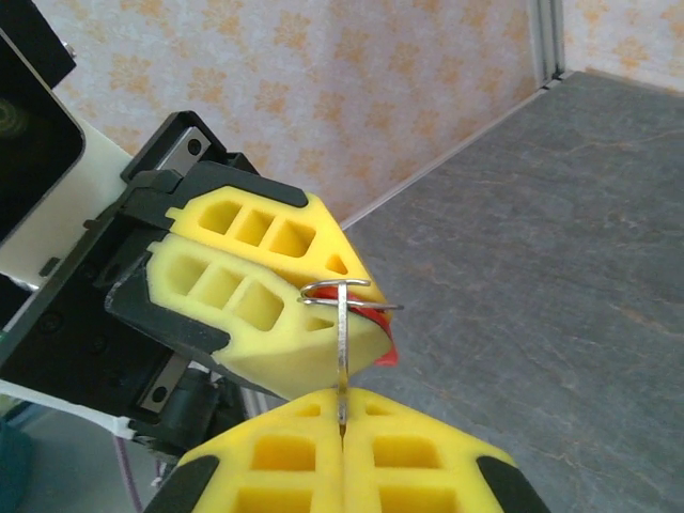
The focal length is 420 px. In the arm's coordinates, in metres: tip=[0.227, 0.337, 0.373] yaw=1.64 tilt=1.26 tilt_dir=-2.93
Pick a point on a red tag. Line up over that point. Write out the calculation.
Red tag: pixel (326, 293)
Spot straight below the gripper: below the picture
Gap right in the picture: about 0.001 m
Gap up in the picture: about 0.024 m
Picture right, in the arm's axes = (cos(yaw), sin(yaw)) = (cos(1.64), sin(1.64)) = (-0.069, 0.998)
Picture up, in the arm's axes = (-sin(yaw), cos(yaw)) = (-0.998, -0.069)
Move = gap right * picture right + gap up * picture up = 0.001 * (-0.069, 0.998) + 0.024 * (-0.998, -0.069) = (-0.024, -0.001) m
Target = tip + move = (0.227, 0.337) + (-0.024, -0.001) = (0.203, 0.336) m
Distance to move = sqrt((-0.024)^2 + (-0.001)^2) = 0.024 m
Already lined up (within 0.02 m)? 0.024 >= 0.02, so no
